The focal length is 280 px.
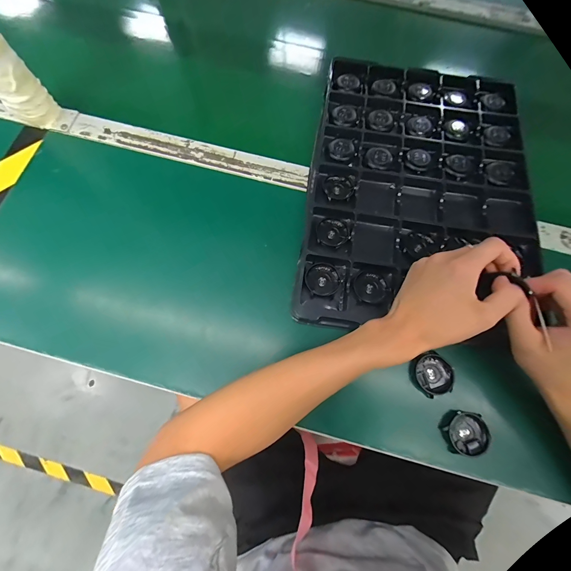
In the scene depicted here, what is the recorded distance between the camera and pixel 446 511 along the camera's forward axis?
0.495 m

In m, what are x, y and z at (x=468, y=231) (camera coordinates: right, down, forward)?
(0.242, -0.071, 0.369)

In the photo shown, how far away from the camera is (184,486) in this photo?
0.225 m

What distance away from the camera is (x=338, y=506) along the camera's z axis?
47.3 cm

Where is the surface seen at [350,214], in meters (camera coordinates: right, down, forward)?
(0.088, -0.096, 0.378)

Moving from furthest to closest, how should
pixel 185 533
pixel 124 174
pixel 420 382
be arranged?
pixel 124 174, pixel 420 382, pixel 185 533

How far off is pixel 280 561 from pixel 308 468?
128mm

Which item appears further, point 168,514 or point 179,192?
point 179,192

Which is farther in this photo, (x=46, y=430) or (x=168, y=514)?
(x=46, y=430)

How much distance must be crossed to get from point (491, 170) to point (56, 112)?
0.664 m

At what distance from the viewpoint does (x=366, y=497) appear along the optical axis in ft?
1.589

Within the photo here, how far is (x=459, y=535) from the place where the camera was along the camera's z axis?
1.548 ft

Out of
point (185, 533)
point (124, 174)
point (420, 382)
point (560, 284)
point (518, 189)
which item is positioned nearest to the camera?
point (185, 533)

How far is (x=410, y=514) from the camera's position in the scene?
475mm

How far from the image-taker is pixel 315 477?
0.490 metres

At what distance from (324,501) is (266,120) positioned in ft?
3.323

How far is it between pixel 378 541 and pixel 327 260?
1.422ft

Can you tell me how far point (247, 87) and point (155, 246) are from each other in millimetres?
573

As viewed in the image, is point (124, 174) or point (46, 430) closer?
point (124, 174)

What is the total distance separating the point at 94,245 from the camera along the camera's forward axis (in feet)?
2.916

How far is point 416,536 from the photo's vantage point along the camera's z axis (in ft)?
1.464

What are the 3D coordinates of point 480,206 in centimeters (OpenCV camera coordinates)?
(27.1, -11.0, 38.8)

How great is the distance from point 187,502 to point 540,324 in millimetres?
354
